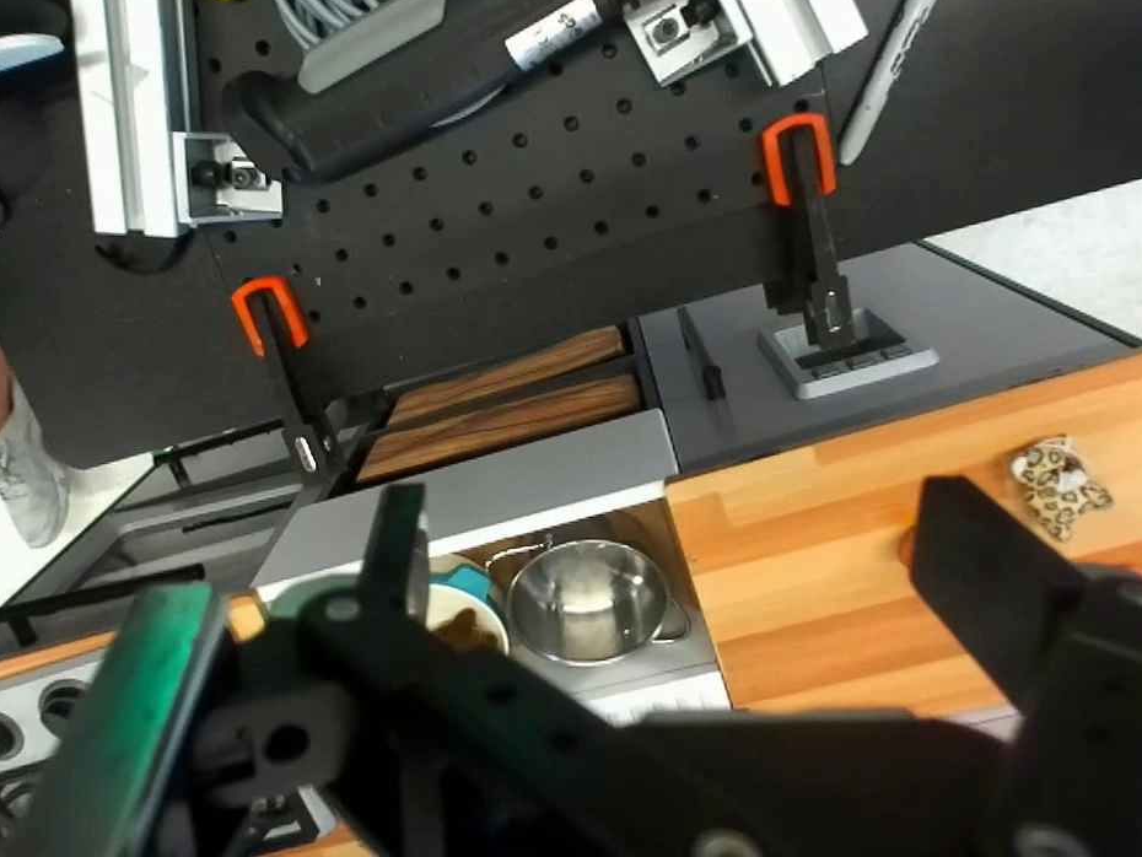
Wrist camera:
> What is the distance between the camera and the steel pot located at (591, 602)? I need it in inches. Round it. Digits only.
30
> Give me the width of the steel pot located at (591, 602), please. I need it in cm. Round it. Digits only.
13
